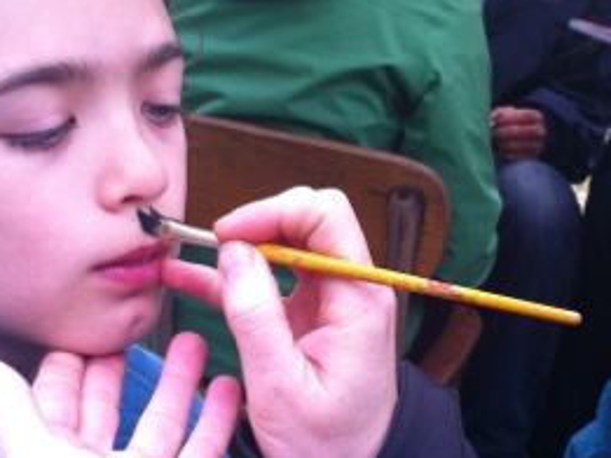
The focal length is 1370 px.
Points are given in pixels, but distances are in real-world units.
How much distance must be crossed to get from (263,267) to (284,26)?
4.81ft

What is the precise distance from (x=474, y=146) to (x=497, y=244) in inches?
15.7

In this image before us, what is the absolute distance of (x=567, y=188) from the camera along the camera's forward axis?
3.26 metres

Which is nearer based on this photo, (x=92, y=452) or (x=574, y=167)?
(x=92, y=452)

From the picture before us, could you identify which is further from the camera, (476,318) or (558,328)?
(558,328)

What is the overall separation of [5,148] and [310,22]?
54.4 inches

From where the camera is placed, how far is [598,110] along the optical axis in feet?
11.9

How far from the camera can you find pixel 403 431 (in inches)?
45.4

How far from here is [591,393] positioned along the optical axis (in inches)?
134

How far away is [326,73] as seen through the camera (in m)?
2.54

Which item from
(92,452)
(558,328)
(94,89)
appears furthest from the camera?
(558,328)

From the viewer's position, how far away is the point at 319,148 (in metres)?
2.24

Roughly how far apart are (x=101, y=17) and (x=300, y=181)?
39.6 inches

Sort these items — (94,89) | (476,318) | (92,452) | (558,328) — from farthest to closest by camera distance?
(558,328) > (476,318) > (94,89) > (92,452)

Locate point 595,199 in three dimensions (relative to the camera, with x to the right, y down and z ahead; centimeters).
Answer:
(70, -7, 328)

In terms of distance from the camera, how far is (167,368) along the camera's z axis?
1264 mm

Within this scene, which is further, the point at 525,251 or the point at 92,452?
the point at 525,251

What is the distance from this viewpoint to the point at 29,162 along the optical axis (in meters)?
1.27

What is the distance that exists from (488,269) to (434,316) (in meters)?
0.15

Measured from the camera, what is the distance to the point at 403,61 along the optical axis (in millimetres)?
2576

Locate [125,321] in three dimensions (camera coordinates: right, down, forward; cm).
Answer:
(-17, 9, 133)

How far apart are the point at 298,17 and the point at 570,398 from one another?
4.41ft

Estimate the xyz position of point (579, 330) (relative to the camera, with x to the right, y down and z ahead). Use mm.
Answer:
(670, 249, 3336)
